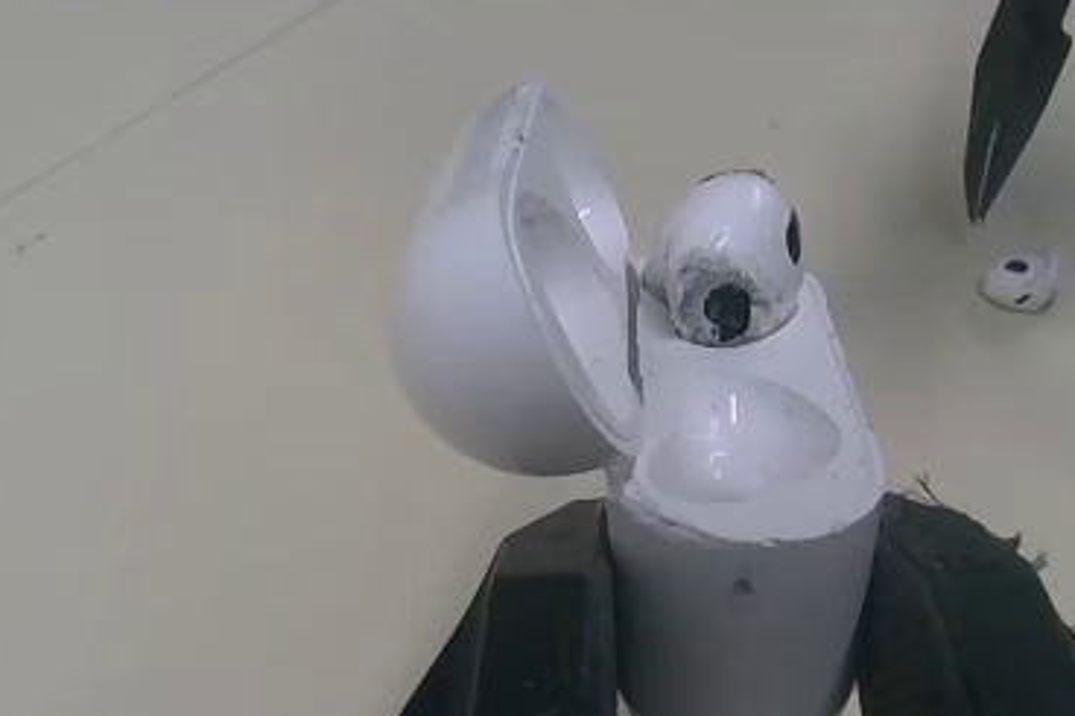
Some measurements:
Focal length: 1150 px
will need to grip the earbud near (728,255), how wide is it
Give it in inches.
0.5 inches.
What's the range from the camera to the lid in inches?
3.2 inches.
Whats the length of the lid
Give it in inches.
1.2 inches.
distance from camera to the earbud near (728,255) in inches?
3.4 inches.
